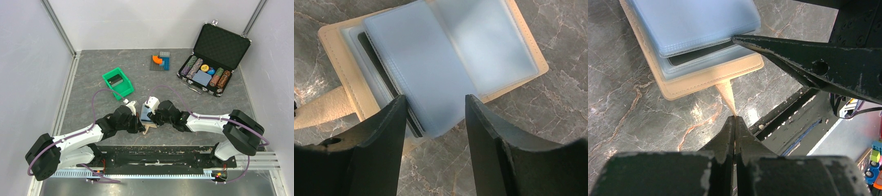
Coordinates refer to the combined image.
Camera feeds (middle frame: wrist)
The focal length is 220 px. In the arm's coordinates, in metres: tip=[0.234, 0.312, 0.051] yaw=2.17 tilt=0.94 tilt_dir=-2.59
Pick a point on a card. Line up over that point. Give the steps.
Card: pixel (378, 65)
Going straight down, the gripper lands at: (436, 98)
Gap right in the image ≈ -0.041 m
Gap up in the image ≈ 0.023 m
Image right, in the arm's axes = (cos(yaw), sin(yaw)) = (cos(2.17), sin(2.17)) = (-0.564, 0.826)
Image up, in the arm's axes = (-sin(yaw), cos(yaw)) = (-0.826, -0.564)
Move = gap right × image right + gap up × image up = -0.041 × (-0.564, 0.826) + 0.023 × (-0.826, -0.564) = (0.004, -0.047) m
New position = tip + move = (0.234, 0.312) + (0.004, -0.047) = (0.238, 0.265) m
Length of the move = √(0.004² + (-0.047)²) = 0.047 m
Already lined up (within 0.02 m)? 0.047 ≥ 0.02, so no
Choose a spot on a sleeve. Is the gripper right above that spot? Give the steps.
Sleeve: pixel (427, 67)
Going straight down, the gripper lands at: (436, 98)
Gap right in the image ≈ -0.006 m
Gap up in the image ≈ 0.021 m
Image right, in the arm's axes = (cos(yaw), sin(yaw)) = (cos(2.17), sin(2.17)) = (-0.564, 0.826)
Image up, in the arm's axes = (-sin(yaw), cos(yaw)) = (-0.826, -0.564)
Move = gap right × image right + gap up × image up = -0.006 × (-0.564, 0.826) + 0.021 × (-0.826, -0.564) = (-0.014, -0.017) m
New position = tip + move = (0.234, 0.312) + (-0.014, -0.017) = (0.220, 0.295) m
Length of the move = √((-0.014)² + (-0.017)²) = 0.022 m
Lined up (within 0.02 m)? 0.022 ≥ 0.02, so no
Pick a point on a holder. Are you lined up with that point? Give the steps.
Holder: pixel (337, 50)
Going straight down, the gripper lands at: (436, 98)
Gap right in the image ≈ -0.069 m
Gap up in the image ≈ 0.034 m
Image right, in the arm's axes = (cos(yaw), sin(yaw)) = (cos(2.17), sin(2.17)) = (-0.564, 0.826)
Image up, in the arm's axes = (-sin(yaw), cos(yaw)) = (-0.826, -0.564)
Move = gap right × image right + gap up × image up = -0.069 × (-0.564, 0.826) + 0.034 × (-0.826, -0.564) = (0.011, -0.076) m
New position = tip + move = (0.234, 0.312) + (0.011, -0.076) = (0.245, 0.236) m
Length of the move = √(0.011² + (-0.076)²) = 0.077 m
Lined up (within 0.02 m)? 0.077 ≥ 0.02, so no
